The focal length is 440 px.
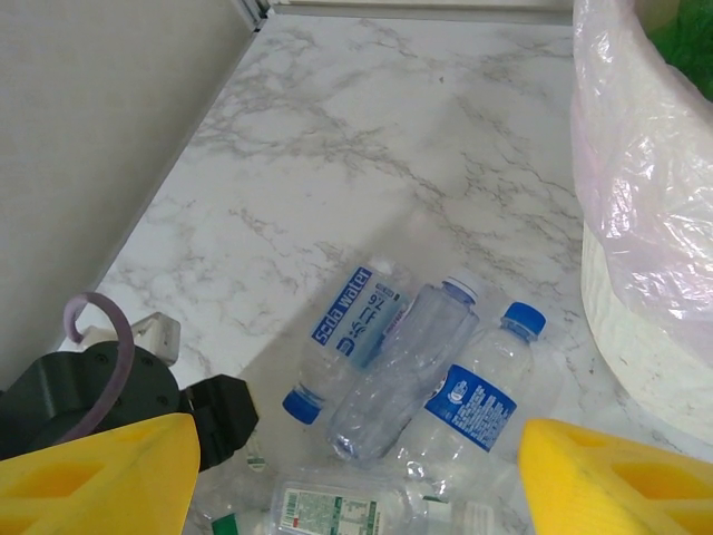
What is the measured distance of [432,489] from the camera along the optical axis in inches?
12.30

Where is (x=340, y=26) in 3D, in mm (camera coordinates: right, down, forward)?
(-22, -346, 615)

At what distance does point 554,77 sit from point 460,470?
0.401 meters

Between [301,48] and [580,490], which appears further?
[301,48]

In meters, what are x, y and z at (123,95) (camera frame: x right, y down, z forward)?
(-0.327, -0.247, 0.610)

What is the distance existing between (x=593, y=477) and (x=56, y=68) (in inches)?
26.76

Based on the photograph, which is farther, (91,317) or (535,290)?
(91,317)

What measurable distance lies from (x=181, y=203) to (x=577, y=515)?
1.968 ft

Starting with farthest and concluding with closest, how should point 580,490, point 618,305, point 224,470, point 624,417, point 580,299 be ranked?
point 224,470
point 580,299
point 624,417
point 618,305
point 580,490

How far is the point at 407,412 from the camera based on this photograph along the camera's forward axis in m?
0.340

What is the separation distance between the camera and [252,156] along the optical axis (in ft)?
1.890

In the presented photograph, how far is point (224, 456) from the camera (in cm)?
32.6

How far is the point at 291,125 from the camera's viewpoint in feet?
1.876

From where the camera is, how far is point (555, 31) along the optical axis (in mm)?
482

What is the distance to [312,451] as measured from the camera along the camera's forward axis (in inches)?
15.65

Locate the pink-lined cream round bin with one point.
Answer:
(635,323)

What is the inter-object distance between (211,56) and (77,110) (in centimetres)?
23.8

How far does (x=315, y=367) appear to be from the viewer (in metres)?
0.377
